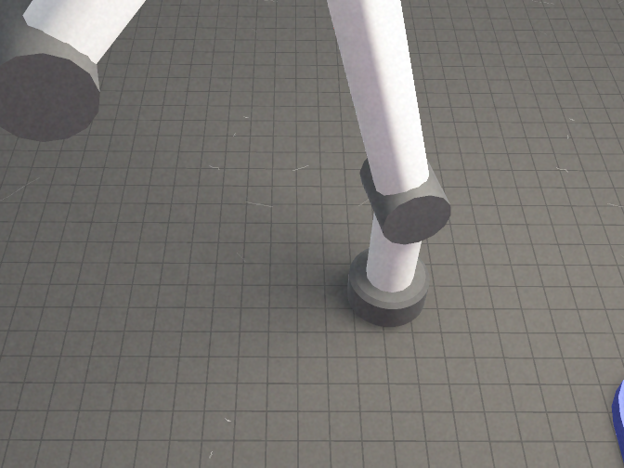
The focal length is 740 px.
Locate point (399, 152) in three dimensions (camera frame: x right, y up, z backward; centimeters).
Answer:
(5.9, 5.4, -49.6)

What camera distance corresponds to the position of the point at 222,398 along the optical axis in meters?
0.595

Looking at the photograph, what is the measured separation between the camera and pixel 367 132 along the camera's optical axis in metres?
0.488

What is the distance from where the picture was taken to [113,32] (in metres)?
0.353

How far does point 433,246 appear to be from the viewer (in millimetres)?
704

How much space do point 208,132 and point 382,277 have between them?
0.952 feet

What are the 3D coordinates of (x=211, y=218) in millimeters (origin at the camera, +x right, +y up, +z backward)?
(-98, 15, -719)

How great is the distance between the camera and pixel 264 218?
2.364ft

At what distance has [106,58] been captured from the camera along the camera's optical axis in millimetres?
878

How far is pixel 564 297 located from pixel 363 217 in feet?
0.649

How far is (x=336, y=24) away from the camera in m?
0.423

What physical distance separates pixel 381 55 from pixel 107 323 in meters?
0.351

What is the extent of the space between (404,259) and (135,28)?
1.699 feet

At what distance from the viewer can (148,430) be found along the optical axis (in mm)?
575

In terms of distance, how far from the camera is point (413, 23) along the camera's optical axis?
0.938 m

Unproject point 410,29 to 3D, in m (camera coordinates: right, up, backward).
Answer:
(0.124, 0.256, -0.931)
